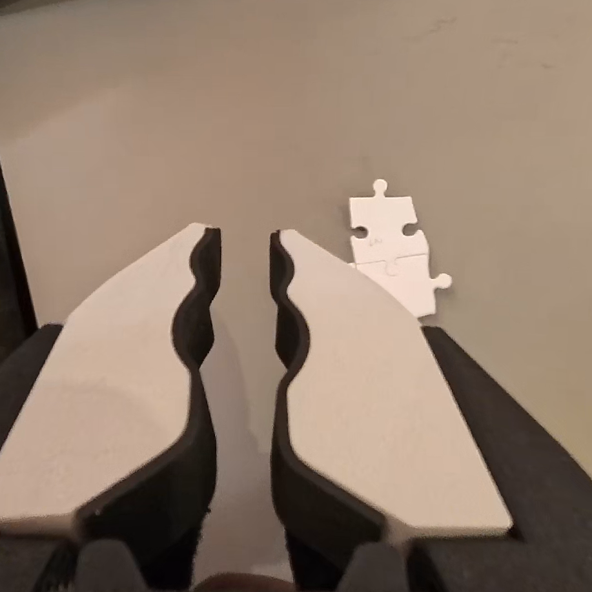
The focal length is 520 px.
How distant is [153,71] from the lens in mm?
247

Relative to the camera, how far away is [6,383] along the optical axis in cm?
7.7

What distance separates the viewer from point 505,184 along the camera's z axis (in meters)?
0.225

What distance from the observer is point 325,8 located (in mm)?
261

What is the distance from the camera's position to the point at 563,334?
0.203 metres

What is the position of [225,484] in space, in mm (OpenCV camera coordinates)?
(-25, 65, 182)

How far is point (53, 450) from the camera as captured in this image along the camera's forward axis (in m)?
0.069

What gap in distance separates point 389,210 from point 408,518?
6.46 inches

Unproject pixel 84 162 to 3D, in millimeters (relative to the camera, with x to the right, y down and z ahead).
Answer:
(-98, -62, 228)

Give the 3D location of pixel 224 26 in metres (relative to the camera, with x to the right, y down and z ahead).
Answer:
(-0.037, -0.138, 0.257)

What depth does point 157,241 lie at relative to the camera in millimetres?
214

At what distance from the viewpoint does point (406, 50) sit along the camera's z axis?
0.824 ft

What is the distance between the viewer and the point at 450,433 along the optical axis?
0.255 feet
